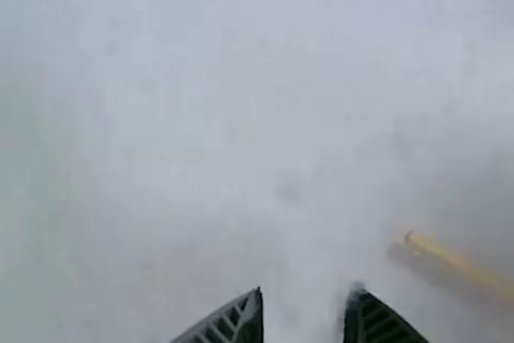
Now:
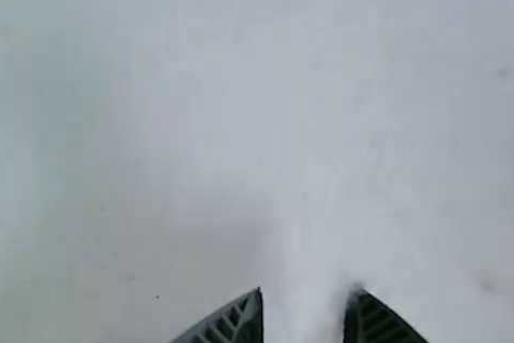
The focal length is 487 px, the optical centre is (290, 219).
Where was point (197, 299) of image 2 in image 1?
[7, 307]
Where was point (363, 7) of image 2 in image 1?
out of view
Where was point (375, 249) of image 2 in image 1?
[173, 199]
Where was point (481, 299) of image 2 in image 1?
[287, 215]
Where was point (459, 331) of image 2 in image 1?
[273, 254]
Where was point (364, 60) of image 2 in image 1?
[116, 3]
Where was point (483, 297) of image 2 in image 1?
[289, 212]
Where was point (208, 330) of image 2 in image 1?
on the gripper
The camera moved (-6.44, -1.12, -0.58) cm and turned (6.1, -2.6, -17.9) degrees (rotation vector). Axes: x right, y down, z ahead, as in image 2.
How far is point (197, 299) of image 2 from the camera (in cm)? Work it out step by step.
Match in image 1: (7, 307)
Lens distortion: small
Corrected for the turn = (7, 307) rotated by (-6.1, 2.6, 17.9) degrees = (11, 270)
Parallax in x = 11 - 197 = -186 px
Pixels from centre = 11 - 290 = -279 px
Depth = (focal length * move right - pixels from centre * move ahead) / parallax = (487 * (-6.44) - (-279) * (-0.58)) / (-186) = (-3136.28 - 161.82) / (-186) = -3298.1 / (-186) = 17.7 cm
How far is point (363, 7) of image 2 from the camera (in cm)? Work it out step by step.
Match in image 1: out of view, so can't triangulate
Estimated depth ~ 21.5 cm
